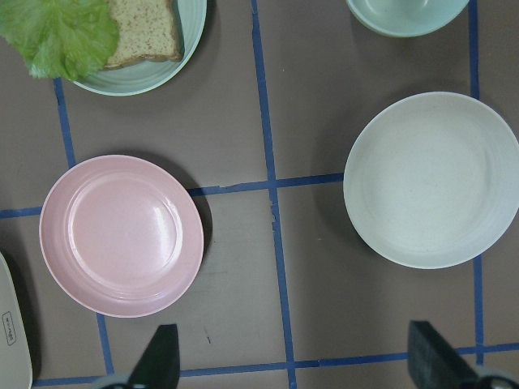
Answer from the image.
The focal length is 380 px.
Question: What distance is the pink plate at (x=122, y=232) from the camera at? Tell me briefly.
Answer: The pink plate at (x=122, y=232) is at a depth of 18.7 inches.

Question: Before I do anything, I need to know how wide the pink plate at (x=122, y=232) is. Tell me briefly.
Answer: From the image, the width of the pink plate at (x=122, y=232) is estimated at 7.9 inches.

